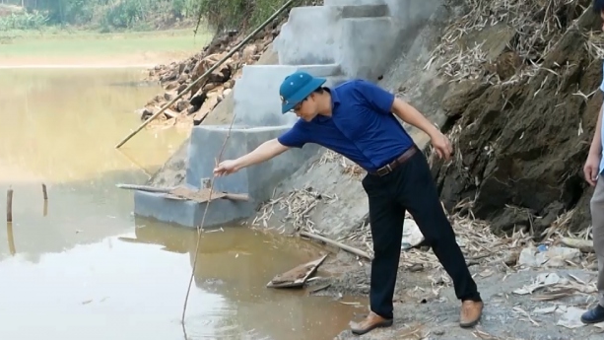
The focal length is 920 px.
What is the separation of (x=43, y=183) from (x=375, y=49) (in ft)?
11.8

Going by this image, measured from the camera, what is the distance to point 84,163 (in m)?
11.0

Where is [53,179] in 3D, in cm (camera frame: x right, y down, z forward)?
(-272, 11, 988)

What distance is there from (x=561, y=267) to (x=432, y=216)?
1146 millimetres

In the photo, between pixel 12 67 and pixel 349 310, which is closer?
pixel 349 310

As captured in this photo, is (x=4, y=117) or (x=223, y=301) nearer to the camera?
(x=223, y=301)

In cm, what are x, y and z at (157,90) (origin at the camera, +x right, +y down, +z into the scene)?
(-319, -176, 1999)

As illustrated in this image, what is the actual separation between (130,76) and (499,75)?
19.8m

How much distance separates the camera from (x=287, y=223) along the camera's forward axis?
7.12 m

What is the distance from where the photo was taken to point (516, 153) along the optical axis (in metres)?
6.11

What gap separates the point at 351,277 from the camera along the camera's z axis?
583cm

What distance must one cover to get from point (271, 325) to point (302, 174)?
2507 millimetres

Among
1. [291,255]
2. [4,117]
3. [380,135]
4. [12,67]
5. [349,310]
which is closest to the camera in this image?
[380,135]

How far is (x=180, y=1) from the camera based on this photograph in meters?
44.4

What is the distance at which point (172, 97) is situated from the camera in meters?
14.9

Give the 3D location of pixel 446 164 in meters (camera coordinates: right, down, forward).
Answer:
(0.96, -0.04, 6.27)

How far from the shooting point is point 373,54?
25.6ft

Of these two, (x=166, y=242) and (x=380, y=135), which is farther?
(x=166, y=242)

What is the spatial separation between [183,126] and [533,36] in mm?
7482

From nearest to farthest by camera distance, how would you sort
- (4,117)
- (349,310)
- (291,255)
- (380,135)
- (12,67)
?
(380,135)
(349,310)
(291,255)
(4,117)
(12,67)

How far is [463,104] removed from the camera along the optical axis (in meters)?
6.80

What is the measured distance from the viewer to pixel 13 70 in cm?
2985

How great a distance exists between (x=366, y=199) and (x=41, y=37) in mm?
44302
